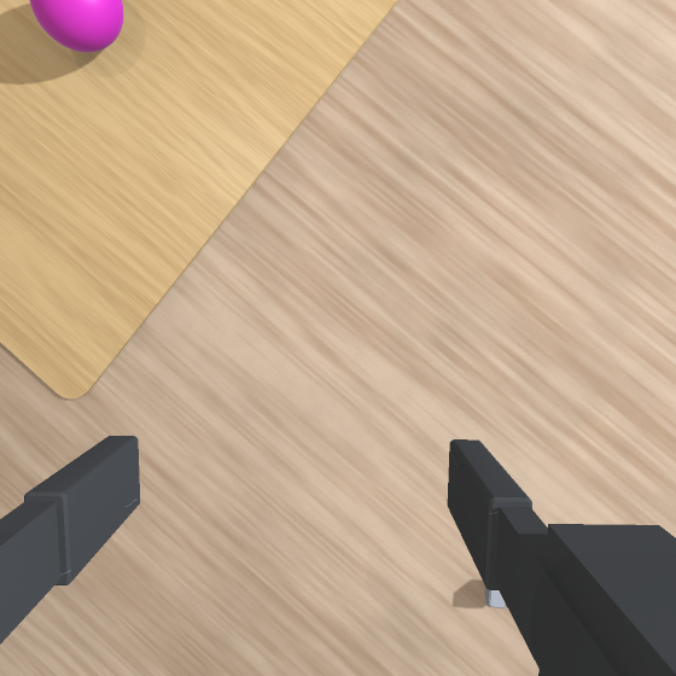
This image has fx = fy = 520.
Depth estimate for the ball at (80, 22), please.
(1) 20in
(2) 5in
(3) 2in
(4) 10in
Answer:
4
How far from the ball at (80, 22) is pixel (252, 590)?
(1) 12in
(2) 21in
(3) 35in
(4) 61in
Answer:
1
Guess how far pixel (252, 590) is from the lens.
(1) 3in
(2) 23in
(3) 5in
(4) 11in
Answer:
4
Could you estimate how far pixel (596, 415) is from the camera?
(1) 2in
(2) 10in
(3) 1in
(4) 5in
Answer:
2
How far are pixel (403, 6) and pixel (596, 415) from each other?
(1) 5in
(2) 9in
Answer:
2
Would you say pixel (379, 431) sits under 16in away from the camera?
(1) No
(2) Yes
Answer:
2
